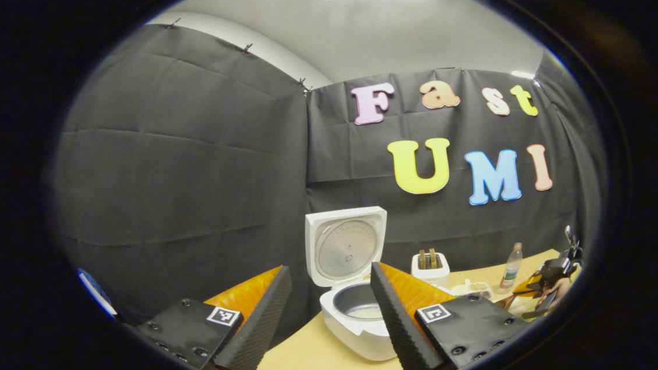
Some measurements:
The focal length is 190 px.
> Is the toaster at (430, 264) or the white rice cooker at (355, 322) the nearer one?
Should be the white rice cooker.
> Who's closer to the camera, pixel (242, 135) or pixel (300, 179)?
Pixel (242, 135), by the look of it.
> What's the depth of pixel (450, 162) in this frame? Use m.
I'd say 0.841m.
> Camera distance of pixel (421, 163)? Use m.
Around 0.914m.
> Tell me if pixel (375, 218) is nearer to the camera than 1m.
yes
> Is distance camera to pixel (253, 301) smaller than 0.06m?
no
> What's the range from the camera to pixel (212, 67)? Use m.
0.594m, roughly.
